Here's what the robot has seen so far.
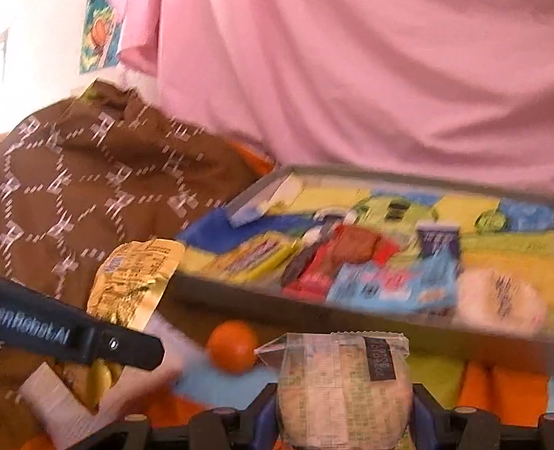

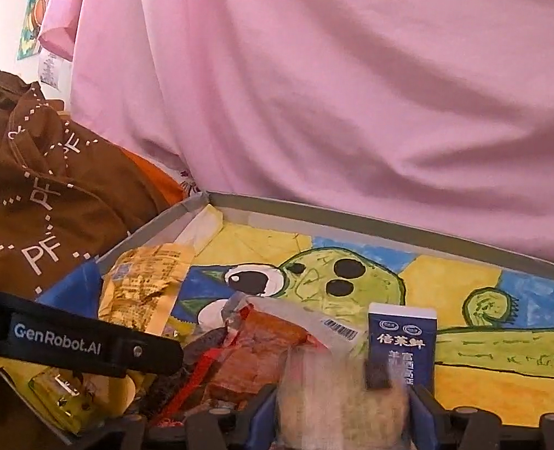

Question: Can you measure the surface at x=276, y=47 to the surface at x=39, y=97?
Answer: 273 mm

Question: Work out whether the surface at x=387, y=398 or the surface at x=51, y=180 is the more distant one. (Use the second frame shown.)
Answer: the surface at x=51, y=180

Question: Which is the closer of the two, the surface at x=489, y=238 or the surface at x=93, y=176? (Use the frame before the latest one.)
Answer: the surface at x=489, y=238

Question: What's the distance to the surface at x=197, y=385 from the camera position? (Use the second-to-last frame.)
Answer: 270 mm

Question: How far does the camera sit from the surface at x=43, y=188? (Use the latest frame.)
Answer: 293 mm

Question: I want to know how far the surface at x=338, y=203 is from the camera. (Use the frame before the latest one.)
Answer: 483 mm

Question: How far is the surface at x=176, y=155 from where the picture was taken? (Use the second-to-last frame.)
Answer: 447 mm

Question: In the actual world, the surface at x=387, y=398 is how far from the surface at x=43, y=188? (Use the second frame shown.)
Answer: 301 mm

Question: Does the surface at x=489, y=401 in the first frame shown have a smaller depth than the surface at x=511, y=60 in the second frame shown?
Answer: yep

